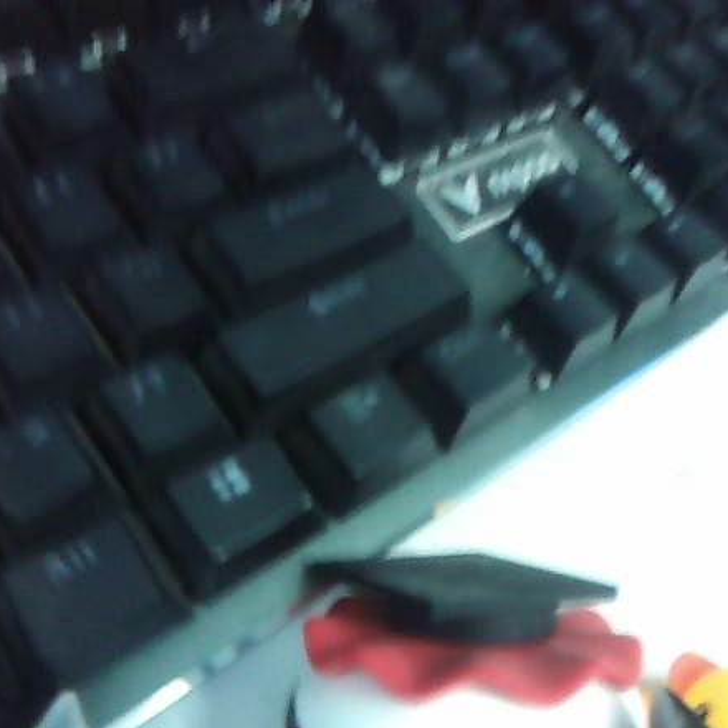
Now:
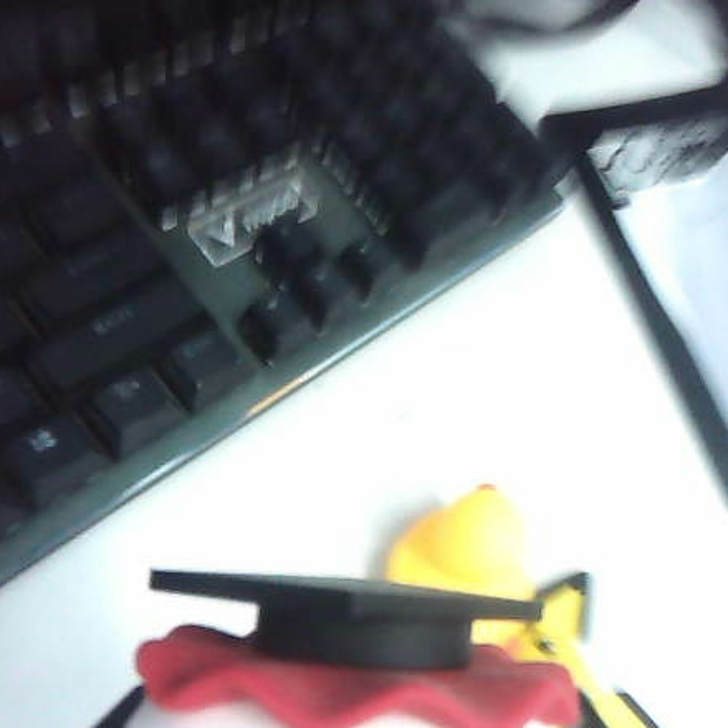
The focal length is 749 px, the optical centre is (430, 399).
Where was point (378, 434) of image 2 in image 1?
[651, 507]
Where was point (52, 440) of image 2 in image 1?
[243, 482]
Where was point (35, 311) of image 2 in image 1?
[218, 271]
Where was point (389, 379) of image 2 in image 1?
[655, 428]
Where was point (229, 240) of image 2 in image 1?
[471, 206]
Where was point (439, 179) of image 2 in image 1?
out of view
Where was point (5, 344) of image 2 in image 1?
[172, 317]
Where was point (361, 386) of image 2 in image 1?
[620, 435]
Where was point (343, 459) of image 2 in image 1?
[608, 541]
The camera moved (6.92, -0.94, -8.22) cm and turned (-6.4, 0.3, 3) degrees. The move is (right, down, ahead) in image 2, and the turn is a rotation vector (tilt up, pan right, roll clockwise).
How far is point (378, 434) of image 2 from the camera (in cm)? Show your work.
In image 1: (651, 507)
Lens distortion: small
Without the rotation = (651, 507) rotated by (6.4, -0.3, -3) degrees = (648, 411)
Disparity in x = 648 - 378 = 270 px
Pixels from centre = 648 - 430 = 218 px
Depth = (focal length · move right - pixels from centre · move ahead) / disparity = (749 · 6.92 - 218 · (-8.22)) / 270 = (5183.08 - (-1791.96)) / 270 = 6975.04 / 270 = 25.8 cm
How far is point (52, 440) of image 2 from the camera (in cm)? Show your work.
In image 1: (243, 482)
Lens distortion: small
Without the rotation = (243, 482) rotated by (6.4, -0.3, -3) degrees = (243, 408)
Disparity in x = 243 - 52 = 191 px
Pixels from centre = 243 - 430 = -187 px
Depth = (focal length · move right - pixels from centre · move ahead) / disparity = (749 · 6.92 - (-187) · (-8.22)) / 191 = (5183.08 - 1537.14) / 191 = 3645.94 / 191 = 19.1 cm
